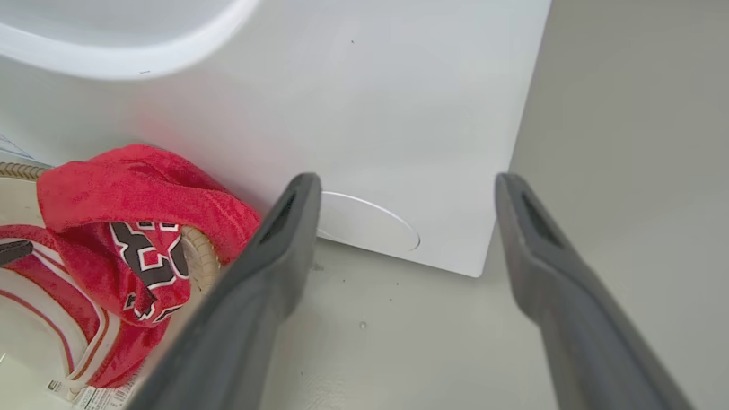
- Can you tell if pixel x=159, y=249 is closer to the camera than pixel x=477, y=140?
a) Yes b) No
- b)
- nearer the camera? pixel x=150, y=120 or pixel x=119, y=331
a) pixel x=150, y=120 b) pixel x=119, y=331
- a)
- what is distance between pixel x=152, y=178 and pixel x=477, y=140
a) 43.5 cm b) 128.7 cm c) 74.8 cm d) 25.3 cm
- d)
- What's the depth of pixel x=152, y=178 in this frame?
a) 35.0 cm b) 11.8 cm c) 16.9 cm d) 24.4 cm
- a)
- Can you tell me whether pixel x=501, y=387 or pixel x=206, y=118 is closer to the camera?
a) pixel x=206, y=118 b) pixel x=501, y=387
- a)
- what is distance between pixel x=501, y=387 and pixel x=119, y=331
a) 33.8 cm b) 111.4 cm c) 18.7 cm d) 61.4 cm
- a)
